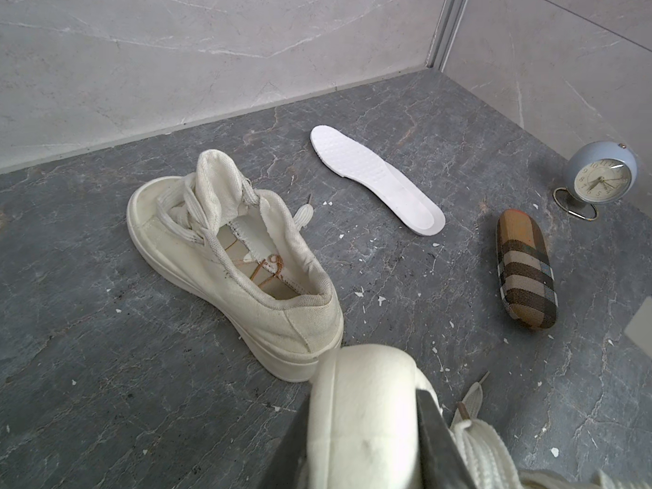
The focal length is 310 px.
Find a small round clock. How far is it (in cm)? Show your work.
Pixel: (601, 169)
Endpoints: (573, 156), (616, 200)
Size in pixels = √((616 − 573)² + (200 − 156)²) = 62 px
Physical size ≈ 8.9 cm
Depth = focal length × physical size ÷ size in pixels = 310 × 8.9 ÷ 62 = 44.5 cm
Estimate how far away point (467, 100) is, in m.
0.671
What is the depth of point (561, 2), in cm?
57.4
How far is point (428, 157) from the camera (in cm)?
51.8
